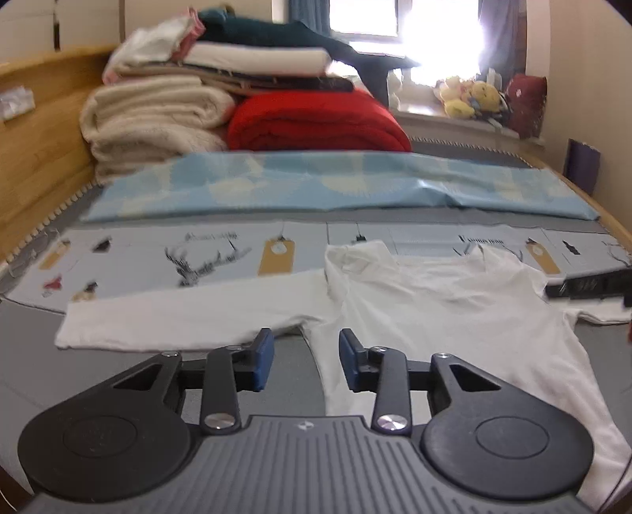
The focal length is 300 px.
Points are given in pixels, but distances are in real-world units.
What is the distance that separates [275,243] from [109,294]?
349 millimetres

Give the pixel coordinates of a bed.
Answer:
(59, 375)

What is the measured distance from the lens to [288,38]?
0.803 m

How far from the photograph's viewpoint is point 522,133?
1.142m

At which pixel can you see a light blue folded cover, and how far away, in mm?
(316, 182), 769 mm

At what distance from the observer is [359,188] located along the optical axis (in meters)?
0.748

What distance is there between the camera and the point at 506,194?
78.3 cm

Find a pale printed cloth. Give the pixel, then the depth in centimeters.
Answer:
(158, 253), 56.7 centimeters

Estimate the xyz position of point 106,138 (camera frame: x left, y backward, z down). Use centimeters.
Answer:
(70.0, -77.5, -44.0)

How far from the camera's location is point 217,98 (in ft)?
2.576

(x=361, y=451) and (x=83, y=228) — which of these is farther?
(x=83, y=228)

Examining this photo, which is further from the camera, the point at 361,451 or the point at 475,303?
the point at 475,303

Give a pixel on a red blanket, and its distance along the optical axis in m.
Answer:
(316, 122), 0.776 m

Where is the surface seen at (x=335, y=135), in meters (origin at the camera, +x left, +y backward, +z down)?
(-0.080, -0.802, -0.381)

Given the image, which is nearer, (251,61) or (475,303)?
(475,303)

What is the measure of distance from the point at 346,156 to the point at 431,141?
0.720m

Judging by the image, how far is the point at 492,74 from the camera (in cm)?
130.0

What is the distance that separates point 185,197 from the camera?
0.728 meters

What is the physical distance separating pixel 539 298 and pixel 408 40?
2090 millimetres

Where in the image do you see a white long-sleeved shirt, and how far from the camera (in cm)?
[433, 301], 45.4 cm

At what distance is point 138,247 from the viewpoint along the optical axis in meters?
0.587

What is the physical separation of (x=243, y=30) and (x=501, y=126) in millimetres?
1312
